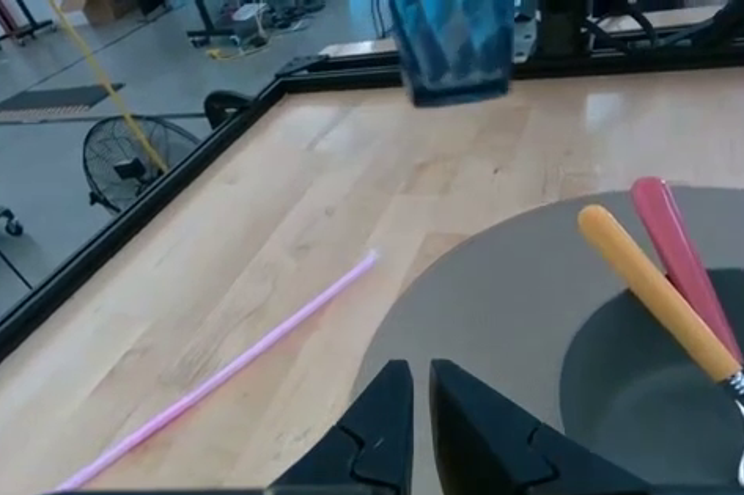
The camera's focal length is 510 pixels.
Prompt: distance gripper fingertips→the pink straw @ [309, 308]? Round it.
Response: I estimate 27 centimeters.

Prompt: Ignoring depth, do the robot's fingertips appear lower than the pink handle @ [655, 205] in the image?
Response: Yes.

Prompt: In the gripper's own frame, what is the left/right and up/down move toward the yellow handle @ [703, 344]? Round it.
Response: Shift 14 centimeters right and 4 centimeters down.

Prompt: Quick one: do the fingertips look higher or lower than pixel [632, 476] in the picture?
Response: The fingertips are higher in the picture.

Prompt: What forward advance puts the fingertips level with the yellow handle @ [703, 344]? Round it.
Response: About 11 centimeters along the axis.

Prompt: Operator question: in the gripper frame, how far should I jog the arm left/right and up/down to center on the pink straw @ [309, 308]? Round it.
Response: It's 5 centimeters left and 9 centimeters down in the gripper's frame.

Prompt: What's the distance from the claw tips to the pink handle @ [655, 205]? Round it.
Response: 20 centimeters from the fingertips.

